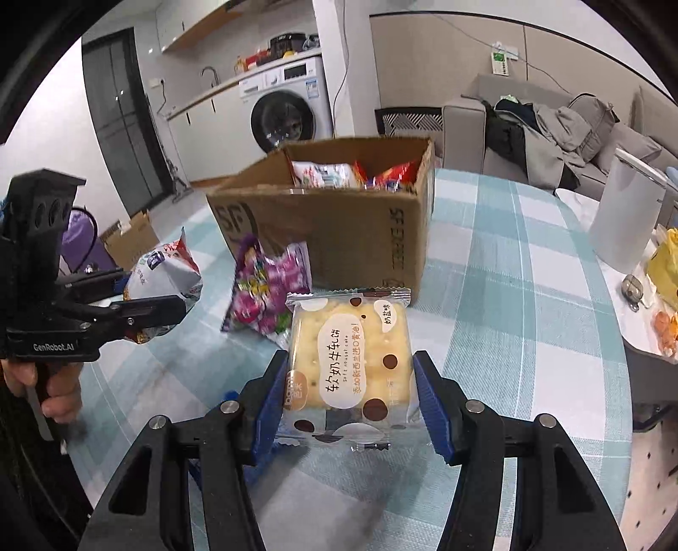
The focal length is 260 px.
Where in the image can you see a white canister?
(627, 216)

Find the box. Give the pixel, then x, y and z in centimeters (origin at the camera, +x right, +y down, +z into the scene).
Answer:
[339, 237], at (-0.9, -4.2, 19.7)

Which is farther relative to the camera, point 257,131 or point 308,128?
point 257,131

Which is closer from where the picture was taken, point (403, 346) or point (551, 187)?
point (403, 346)

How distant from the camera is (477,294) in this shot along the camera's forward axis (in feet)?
0.740

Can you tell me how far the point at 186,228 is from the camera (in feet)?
1.435

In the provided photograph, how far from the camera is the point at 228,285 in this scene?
0.947ft

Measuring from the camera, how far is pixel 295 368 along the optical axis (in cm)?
9.0

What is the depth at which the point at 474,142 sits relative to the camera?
0.971 meters

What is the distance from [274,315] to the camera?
20.7 cm

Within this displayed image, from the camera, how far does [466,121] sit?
91.3 cm

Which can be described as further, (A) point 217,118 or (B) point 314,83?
(A) point 217,118

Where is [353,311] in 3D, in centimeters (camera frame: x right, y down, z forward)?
(0.1, 0.7, 10.5)

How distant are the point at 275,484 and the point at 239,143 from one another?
2.445 meters

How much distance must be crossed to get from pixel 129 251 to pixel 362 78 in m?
1.928

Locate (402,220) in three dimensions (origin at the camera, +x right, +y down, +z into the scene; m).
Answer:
(0.033, -0.048, 0.165)

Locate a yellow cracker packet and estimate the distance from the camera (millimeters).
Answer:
(350, 360), 90 millimeters

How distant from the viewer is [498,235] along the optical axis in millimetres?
287

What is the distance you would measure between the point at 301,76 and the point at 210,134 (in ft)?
4.098

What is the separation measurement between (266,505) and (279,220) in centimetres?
21.8

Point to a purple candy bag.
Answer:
[267,301]
